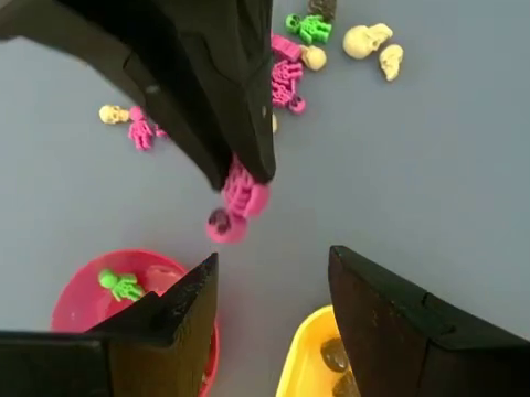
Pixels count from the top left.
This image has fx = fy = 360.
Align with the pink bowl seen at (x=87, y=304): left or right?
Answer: Left.
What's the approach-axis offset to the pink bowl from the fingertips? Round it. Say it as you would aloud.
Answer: Twelve centimetres.
